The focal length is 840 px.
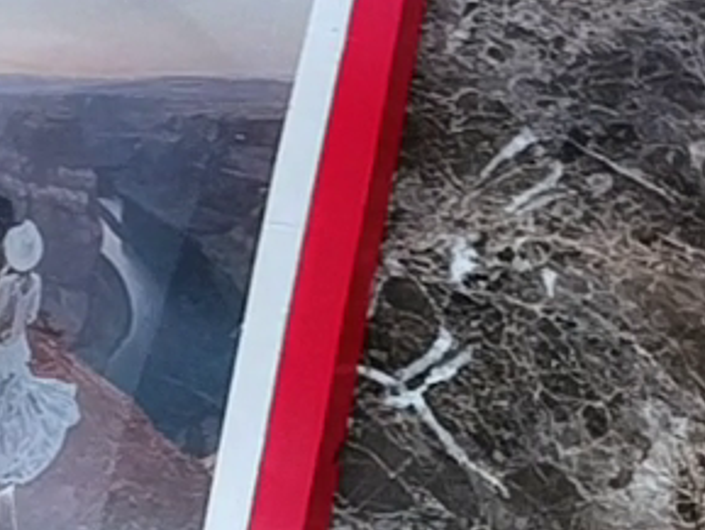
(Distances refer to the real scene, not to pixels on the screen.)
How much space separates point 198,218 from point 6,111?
13.4cm

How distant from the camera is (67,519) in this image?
31.0 cm

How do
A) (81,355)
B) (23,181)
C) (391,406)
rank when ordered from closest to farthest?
(391,406)
(81,355)
(23,181)

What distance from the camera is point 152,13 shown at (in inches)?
13.62

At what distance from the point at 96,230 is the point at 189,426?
9.3 cm

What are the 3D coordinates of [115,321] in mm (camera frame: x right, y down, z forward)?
(-93, 22, 319)

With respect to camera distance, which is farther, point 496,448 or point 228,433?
point 228,433

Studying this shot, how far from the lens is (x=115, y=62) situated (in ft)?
1.142

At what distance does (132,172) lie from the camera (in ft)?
1.086

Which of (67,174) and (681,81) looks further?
(67,174)

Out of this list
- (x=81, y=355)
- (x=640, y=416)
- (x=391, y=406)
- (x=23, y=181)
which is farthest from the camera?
(x=23, y=181)

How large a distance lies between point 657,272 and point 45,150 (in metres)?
0.261

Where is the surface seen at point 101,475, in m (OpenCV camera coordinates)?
(-0.097, 0.081, 0.308)

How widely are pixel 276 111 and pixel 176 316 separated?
85mm

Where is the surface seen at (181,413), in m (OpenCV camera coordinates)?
(-0.062, 0.054, 0.298)

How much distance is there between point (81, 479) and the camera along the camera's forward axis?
0.311 metres

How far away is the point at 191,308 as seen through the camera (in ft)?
1.001

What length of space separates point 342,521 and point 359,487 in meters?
0.014

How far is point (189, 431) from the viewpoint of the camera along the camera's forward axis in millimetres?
296

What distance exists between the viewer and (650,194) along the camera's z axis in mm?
260

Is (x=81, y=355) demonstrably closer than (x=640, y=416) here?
No

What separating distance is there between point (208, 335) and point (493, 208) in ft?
0.365

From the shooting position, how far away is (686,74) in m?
0.262
